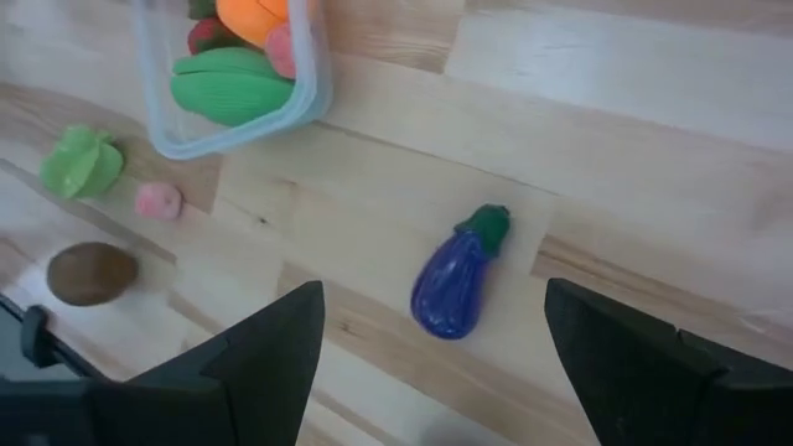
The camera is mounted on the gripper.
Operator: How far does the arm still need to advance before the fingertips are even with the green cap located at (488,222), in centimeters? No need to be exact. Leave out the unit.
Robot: 9
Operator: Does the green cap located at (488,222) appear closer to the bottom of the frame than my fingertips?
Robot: No
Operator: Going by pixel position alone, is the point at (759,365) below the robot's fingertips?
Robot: Yes
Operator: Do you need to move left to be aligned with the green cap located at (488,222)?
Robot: No
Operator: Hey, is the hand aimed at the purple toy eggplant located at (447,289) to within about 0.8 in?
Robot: No
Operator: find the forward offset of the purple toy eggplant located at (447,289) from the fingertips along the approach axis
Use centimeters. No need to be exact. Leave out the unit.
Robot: 8
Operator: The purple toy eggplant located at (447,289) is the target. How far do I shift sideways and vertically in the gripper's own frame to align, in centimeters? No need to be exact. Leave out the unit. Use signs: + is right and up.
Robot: 1, -4
